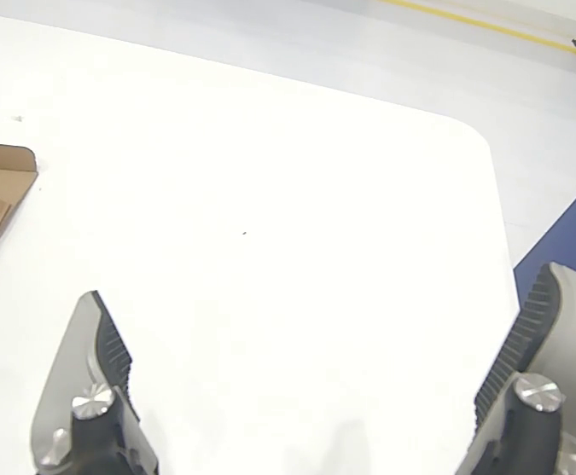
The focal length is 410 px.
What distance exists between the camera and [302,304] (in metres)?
0.29

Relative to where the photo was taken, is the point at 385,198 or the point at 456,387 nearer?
the point at 456,387

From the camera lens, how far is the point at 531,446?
0.207ft

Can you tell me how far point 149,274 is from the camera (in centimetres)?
29.6

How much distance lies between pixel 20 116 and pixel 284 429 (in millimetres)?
379

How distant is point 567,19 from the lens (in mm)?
2501

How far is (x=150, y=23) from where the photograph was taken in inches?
83.00

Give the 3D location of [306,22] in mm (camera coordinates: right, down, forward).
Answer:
(140, -1192, 2299)

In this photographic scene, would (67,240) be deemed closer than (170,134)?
Yes

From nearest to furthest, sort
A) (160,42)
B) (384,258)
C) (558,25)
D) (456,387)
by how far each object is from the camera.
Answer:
(456,387) < (384,258) < (160,42) < (558,25)

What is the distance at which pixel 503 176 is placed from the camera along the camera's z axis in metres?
1.64

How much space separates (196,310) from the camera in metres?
0.28

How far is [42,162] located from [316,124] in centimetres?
26.9

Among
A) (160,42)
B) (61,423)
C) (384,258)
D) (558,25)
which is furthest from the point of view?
(558,25)

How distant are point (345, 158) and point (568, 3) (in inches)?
115.97

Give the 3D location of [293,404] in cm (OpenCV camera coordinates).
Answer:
(0.8, 10.1, 24.5)

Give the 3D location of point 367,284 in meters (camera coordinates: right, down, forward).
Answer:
(0.068, 0.034, 0.314)

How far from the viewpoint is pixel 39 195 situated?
1.090 ft

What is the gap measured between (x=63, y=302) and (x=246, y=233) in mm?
143

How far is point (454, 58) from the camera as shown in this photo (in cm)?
224.2

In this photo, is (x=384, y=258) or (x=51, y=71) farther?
(x=51, y=71)

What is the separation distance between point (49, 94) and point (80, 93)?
0.03 m

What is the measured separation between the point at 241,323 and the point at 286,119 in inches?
9.94
